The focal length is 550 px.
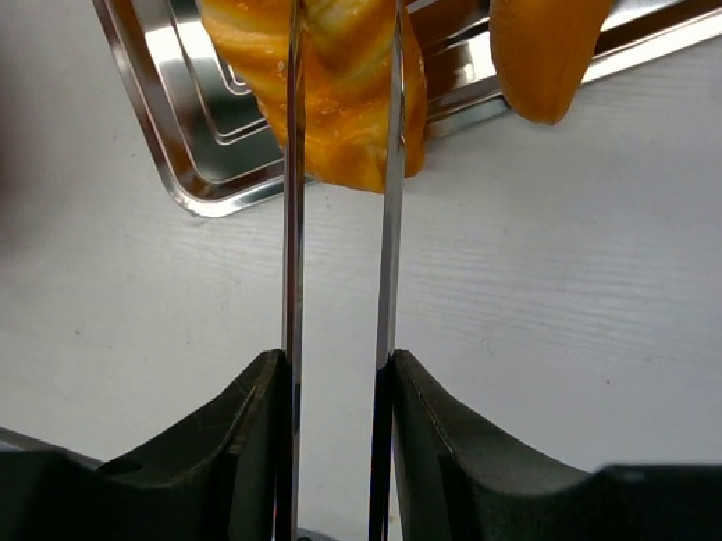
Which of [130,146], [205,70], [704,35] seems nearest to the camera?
[704,35]

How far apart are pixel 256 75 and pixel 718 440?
286mm

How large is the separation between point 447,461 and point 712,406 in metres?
0.260

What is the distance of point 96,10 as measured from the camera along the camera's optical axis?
1.062 ft

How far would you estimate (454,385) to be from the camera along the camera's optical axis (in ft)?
1.059

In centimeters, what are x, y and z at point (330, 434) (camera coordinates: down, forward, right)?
(10.9, 36.1, -2.1)

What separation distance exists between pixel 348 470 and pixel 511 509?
0.332m

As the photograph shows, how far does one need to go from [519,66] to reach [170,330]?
0.933ft

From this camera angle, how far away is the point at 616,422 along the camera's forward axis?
29.7 cm

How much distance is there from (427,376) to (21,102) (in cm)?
37.9

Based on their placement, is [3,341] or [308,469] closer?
[308,469]

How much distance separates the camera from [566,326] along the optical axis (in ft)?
0.958

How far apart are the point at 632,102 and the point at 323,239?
0.174 metres

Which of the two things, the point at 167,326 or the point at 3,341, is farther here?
the point at 3,341

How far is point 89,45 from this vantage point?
0.341m

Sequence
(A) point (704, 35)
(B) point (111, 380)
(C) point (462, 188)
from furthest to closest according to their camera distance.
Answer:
(B) point (111, 380), (C) point (462, 188), (A) point (704, 35)

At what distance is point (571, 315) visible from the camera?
0.290 m

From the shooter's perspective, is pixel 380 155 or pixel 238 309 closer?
pixel 380 155

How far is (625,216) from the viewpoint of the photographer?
26.9 cm

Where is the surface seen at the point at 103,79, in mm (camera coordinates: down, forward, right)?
(-123, 344, -166)

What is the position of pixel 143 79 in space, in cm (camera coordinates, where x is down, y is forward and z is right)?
(-11.7, 32.9, -13.3)

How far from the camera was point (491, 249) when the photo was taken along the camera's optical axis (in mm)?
294

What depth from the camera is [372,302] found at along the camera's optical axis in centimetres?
32.5
